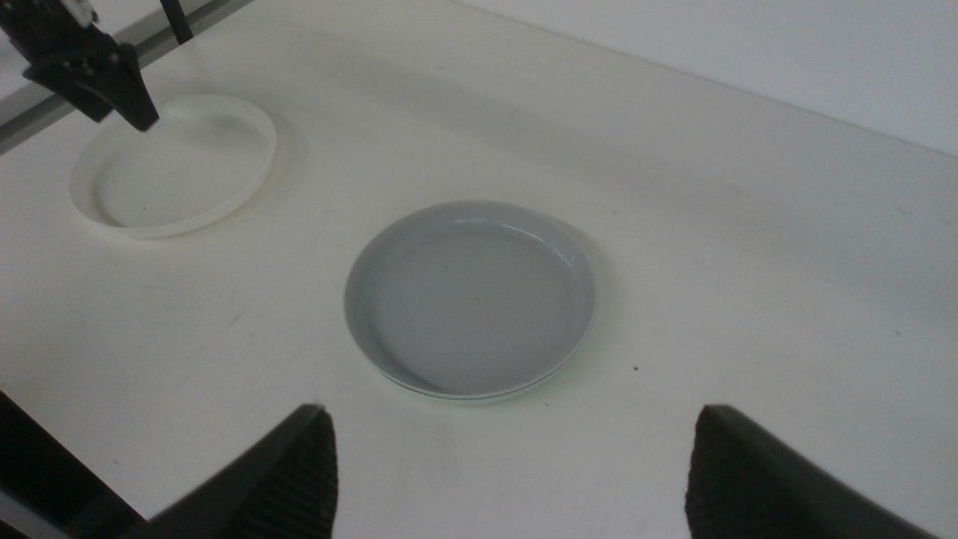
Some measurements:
**Question:** tcp to the grey bowl @ 478,297 along the approach axis, how far
In cm, please. No need to be exact. Leave out the unit.
**Answer:** 38

**Question:** How far should the hand move laterally to line up with the grey bowl @ 478,297 in cm? No need to be exact.
**Answer:** left: 1

